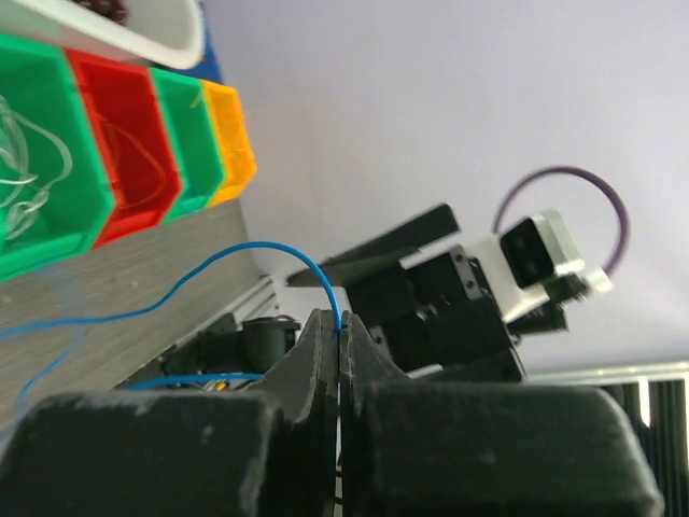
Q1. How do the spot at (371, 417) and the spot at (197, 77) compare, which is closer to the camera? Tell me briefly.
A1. The spot at (371, 417), I think.

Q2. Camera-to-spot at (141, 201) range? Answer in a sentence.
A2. I'd estimate 0.502 m.

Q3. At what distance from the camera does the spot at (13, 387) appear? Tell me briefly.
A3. 0.358 m from the camera.

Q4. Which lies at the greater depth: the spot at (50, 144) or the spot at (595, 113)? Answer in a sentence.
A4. The spot at (595, 113) is deeper.

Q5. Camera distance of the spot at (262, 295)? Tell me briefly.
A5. 0.876 m from the camera.

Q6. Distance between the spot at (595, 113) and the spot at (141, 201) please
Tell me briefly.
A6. Around 0.758 m, point to point.

